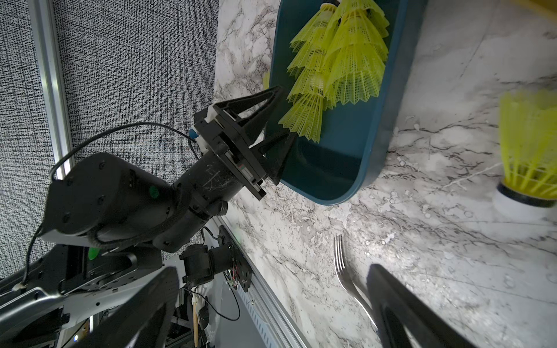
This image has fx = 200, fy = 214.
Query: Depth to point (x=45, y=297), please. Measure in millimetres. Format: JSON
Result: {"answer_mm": 207}
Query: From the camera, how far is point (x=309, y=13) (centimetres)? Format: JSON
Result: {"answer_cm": 25.7}
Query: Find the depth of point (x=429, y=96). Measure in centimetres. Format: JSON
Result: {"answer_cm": 18.4}
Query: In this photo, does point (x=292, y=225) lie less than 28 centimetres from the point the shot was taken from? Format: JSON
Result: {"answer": false}
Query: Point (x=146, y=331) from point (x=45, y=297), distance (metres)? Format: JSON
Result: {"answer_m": 0.237}
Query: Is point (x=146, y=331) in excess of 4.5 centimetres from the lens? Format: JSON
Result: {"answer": true}
